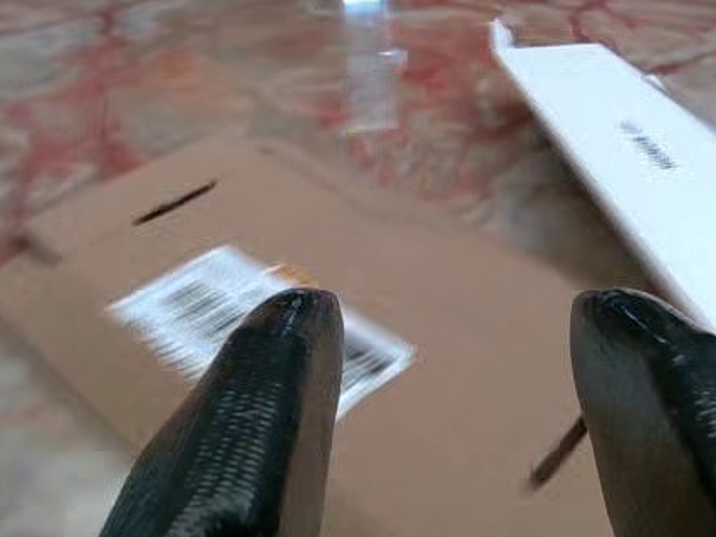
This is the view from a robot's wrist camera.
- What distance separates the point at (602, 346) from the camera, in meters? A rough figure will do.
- The z-distance from the camera to the point at (602, 346) is 0.09 m.
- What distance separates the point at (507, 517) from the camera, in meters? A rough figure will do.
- The z-distance from the camera to the point at (507, 517) is 0.17 m.
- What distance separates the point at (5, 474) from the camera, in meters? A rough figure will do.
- The z-distance from the camera to the point at (5, 474) is 0.21 m.
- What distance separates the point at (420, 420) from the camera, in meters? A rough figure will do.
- The z-distance from the camera to the point at (420, 420) is 0.19 m.
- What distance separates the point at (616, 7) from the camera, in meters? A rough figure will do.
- The z-distance from the camera to the point at (616, 7) is 0.54 m.
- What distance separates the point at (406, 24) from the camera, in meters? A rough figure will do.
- The z-distance from the camera to the point at (406, 24) is 0.54 m.
